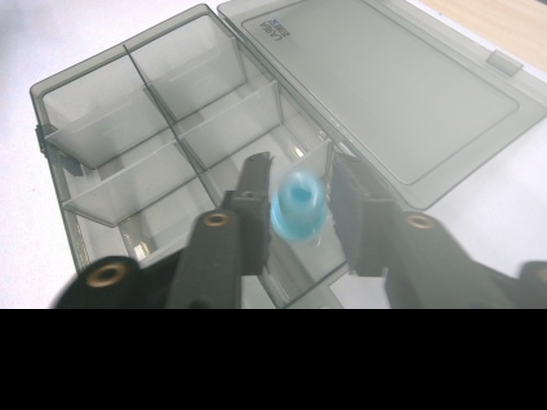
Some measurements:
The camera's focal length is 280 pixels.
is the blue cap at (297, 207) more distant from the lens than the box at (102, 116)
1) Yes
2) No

2) No

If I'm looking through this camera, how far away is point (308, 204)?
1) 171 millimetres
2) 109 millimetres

2) 109 millimetres

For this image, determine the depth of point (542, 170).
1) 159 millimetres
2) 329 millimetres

1) 159 millimetres

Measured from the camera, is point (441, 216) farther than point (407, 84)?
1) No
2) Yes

1) No

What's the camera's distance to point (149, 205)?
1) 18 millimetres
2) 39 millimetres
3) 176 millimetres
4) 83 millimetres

3) 176 millimetres

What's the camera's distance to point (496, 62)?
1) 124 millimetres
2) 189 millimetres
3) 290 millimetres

2) 189 millimetres

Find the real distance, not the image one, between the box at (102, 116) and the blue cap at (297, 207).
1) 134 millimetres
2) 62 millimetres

1) 134 millimetres

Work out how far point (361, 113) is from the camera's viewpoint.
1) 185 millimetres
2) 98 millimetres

1) 185 millimetres

